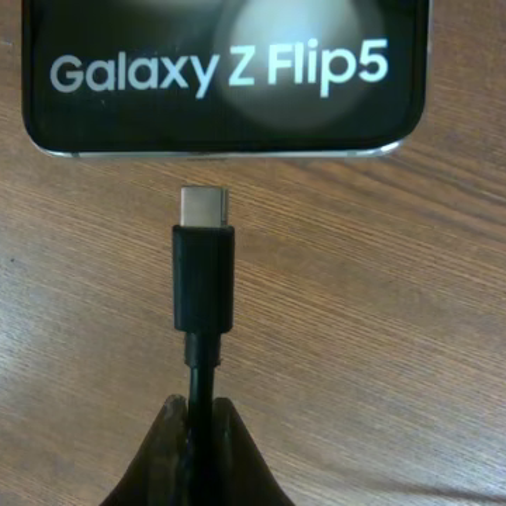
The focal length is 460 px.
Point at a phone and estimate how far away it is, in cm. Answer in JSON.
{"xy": [245, 78], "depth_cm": 7.0}
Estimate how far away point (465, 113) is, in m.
0.255
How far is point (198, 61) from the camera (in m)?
0.071
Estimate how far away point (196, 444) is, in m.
0.079
